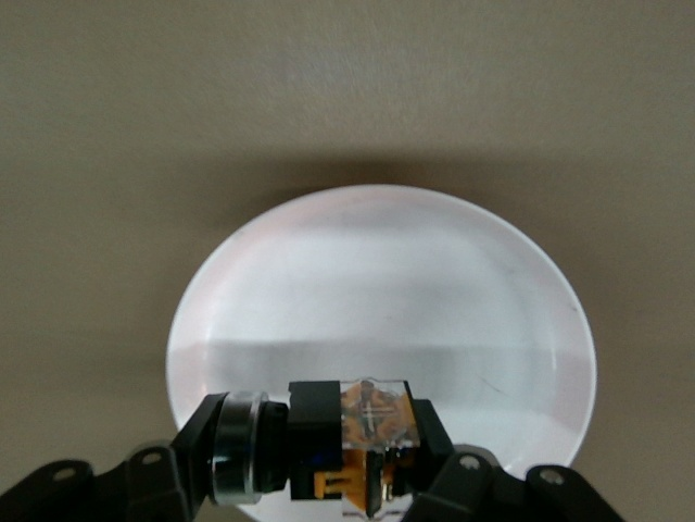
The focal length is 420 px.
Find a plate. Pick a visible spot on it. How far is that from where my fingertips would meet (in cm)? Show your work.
Where the fingertips would meet: at (322, 416), depth ≈ 16.4 cm
Plate: at (380, 282), depth ≈ 18.7 cm
Forward = object depth − fingertip depth = 18.7 − 16.4 = 2.3 cm
Right of the fingertips ≈ 2.4 cm
Down from the fingertips ≈ -5.1 cm
Straight-line distance = √(forward² + right² + down²) = √(2.3² + 2.4² + (-5.1)²) = 6.1 cm
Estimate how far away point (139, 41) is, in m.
0.165
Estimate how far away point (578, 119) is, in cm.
16.3
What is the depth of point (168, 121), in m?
0.174
